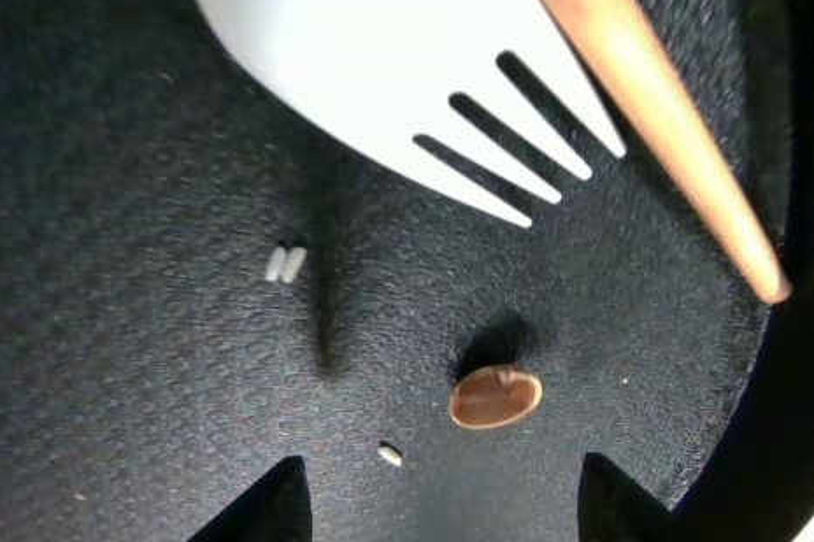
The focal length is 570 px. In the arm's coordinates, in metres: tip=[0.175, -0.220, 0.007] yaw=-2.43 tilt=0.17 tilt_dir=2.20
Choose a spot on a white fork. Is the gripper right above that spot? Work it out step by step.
White fork: at (367, 39)
Going straight down, the gripper lands at: (446, 419)
Gap right in the picture ≈ -0.009 m
Gap up in the picture ≈ 0.067 m
Picture right, in the arm's axes = (cos(yaw), sin(yaw)) = (cos(-2.43), sin(-2.43)) = (-0.757, -0.653)
Picture up, in the arm's axes = (-sin(yaw), cos(yaw)) = (0.653, -0.757)
Move = gap right × picture right + gap up × picture up = -0.009 × (-0.757, -0.653) + 0.067 × (0.653, -0.757) = (0.051, -0.045) m
New position = tip + move = (0.175, -0.220) + (0.051, -0.045) = (0.226, -0.265) m
Length of the move = √(0.051² + (-0.045)²) = 0.068 m
Lined up (within 0.02 m)? 0.068 ≥ 0.02, so no
